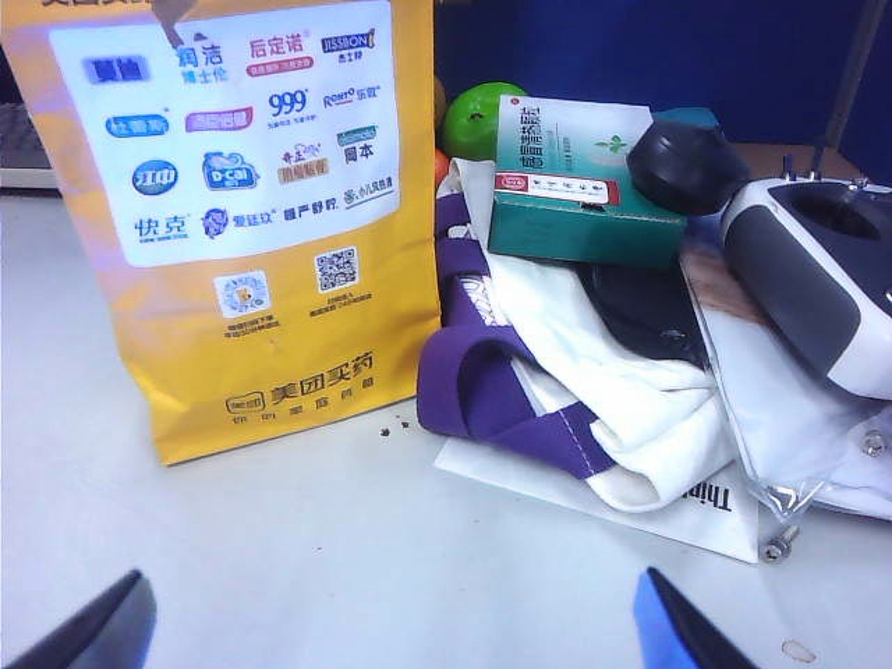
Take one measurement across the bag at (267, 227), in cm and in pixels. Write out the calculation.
Real size ≈ 14.6 cm
Endpoints: (79, 232), (431, 224)
Size in the image = √((431 - 79)² + (232 - 224)²) = 352 px
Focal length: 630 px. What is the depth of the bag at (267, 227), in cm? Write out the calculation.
Depth = focal length · real size / size in the image = 630 · 14.6 / 352 = 26.1 cm
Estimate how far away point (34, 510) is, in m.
0.291
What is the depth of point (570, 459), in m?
0.288
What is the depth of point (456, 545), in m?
0.278
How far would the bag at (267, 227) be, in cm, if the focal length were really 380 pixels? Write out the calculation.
Depth = focal length · real size / size in the image = 380 · 14.6 / 352 = 15.8 cm
